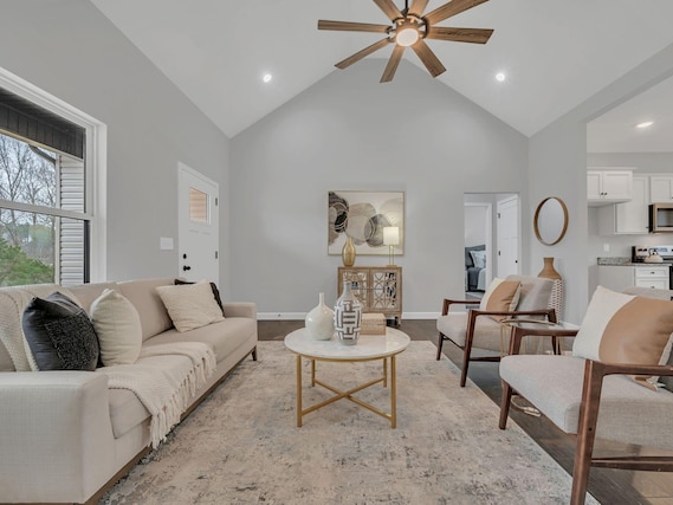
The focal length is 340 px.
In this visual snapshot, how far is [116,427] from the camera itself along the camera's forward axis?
1.40 metres

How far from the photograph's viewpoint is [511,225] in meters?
5.36

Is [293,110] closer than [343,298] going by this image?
No

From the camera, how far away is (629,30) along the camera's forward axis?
2.88 m

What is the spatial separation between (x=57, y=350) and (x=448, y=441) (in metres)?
1.87

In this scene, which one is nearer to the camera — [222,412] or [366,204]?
[222,412]

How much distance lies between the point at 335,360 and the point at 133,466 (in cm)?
104

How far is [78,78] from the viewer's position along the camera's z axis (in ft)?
8.01

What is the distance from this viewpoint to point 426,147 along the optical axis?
514 cm

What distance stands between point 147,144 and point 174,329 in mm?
1734

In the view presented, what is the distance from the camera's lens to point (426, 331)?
4.31 metres

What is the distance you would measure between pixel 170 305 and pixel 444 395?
2.10 metres

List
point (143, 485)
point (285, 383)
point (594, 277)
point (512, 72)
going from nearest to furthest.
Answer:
point (143, 485)
point (285, 383)
point (512, 72)
point (594, 277)

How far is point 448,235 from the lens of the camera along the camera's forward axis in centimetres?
512

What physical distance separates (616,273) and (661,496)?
167 inches

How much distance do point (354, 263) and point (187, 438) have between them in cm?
338

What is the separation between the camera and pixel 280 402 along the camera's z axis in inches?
90.1

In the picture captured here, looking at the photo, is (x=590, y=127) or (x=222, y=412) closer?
(x=222, y=412)

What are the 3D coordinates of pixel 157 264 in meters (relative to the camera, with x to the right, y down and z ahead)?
(-1.72, 0.11, 3.39)

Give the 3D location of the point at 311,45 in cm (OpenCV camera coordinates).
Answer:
(-30, -258, 429)

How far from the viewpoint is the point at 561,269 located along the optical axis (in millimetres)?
4392

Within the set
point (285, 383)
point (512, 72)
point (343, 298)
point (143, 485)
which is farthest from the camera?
point (512, 72)

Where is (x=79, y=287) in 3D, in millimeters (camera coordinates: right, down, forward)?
(-1502, 208, 2078)
